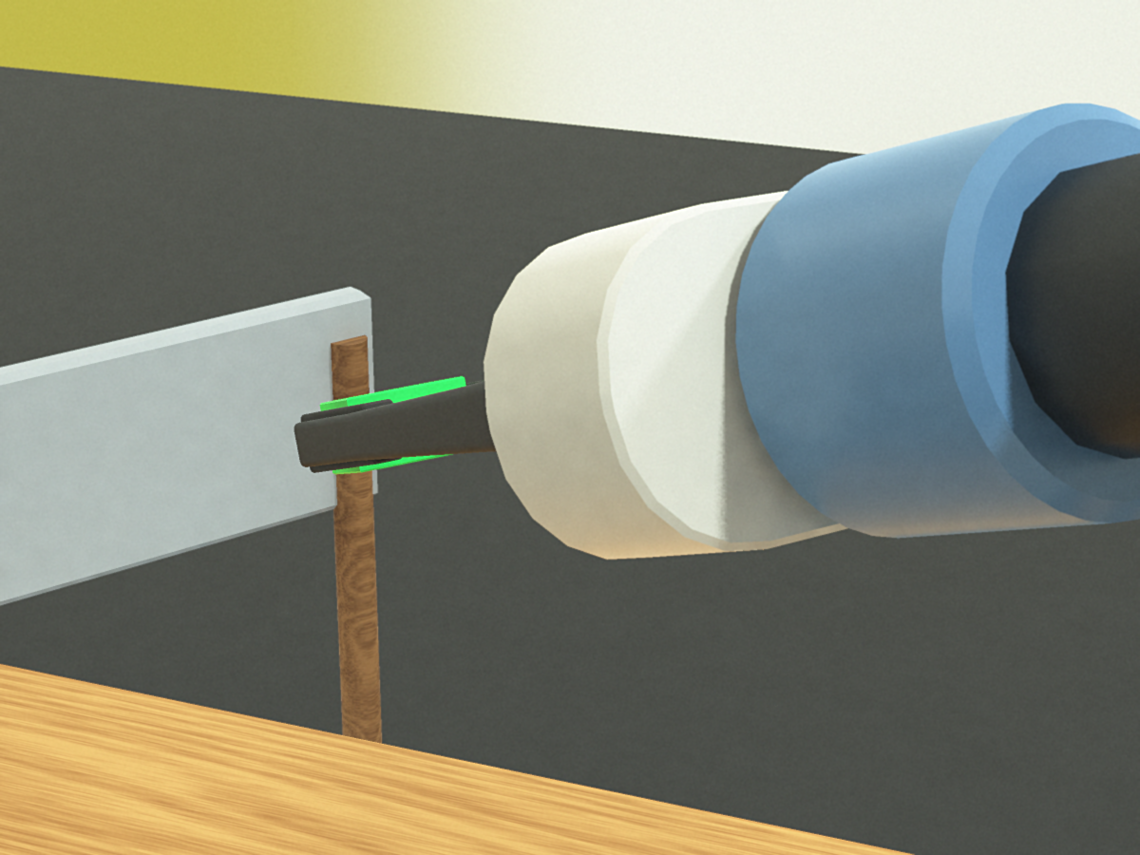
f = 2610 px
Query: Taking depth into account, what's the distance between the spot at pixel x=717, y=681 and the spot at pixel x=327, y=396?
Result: Around 1.44 meters.
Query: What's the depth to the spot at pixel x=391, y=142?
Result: Around 5.60 meters.
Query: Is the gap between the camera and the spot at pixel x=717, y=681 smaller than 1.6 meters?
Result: No.
